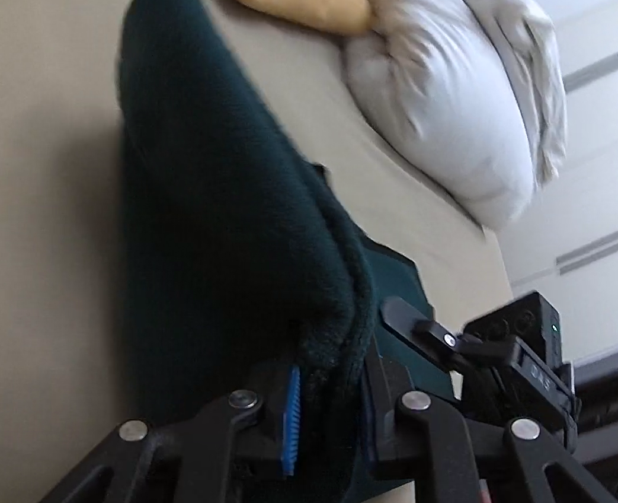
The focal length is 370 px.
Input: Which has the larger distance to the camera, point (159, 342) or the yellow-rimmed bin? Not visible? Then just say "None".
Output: None
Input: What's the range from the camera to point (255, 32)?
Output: 36.5 cm
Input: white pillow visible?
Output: Yes
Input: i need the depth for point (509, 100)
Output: 52.9 cm
